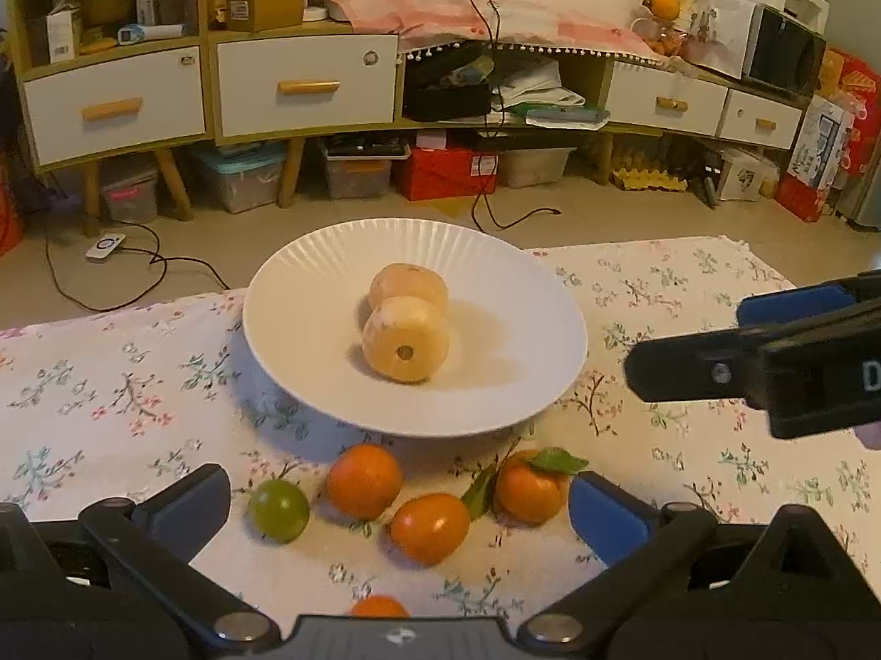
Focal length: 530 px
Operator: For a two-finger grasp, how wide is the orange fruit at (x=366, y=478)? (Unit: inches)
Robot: 1.3in
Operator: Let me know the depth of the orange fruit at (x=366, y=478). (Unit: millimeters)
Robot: 242mm
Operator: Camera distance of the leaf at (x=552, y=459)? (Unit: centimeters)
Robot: 25.0cm
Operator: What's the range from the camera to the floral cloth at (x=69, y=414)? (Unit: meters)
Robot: 0.280m
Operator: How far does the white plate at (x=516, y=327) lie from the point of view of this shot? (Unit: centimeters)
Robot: 34.7cm
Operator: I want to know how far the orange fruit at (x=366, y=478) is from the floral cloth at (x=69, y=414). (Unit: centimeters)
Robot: 19.3cm
